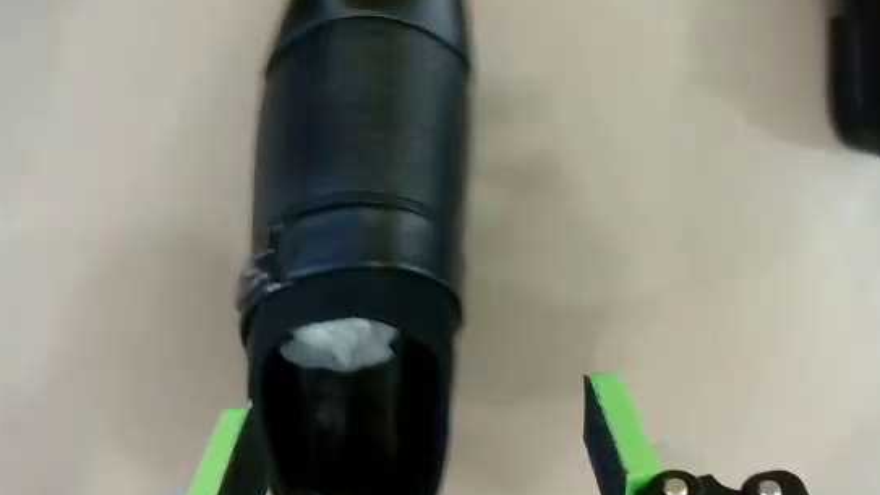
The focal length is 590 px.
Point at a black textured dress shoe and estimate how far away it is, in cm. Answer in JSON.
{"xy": [350, 283], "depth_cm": 18.0}
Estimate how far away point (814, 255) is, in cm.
28.4
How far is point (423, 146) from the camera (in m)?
0.202
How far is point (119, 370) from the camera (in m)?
0.272
